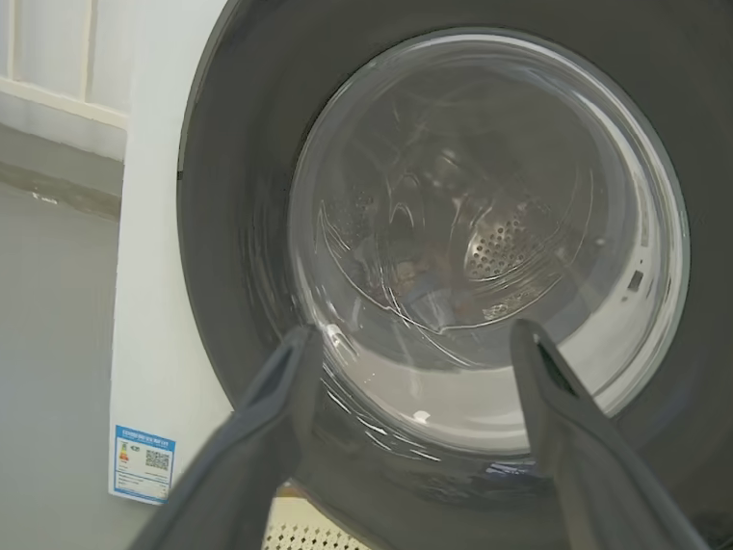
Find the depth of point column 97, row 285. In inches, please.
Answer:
33.1 inches.
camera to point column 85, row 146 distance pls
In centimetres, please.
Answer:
110.3 centimetres.
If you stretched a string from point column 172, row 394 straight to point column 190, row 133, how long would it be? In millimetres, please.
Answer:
261 millimetres.
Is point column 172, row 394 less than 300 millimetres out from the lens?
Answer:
No.
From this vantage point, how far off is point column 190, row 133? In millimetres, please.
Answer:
341 millimetres.
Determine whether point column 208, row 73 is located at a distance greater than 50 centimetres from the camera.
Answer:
No.
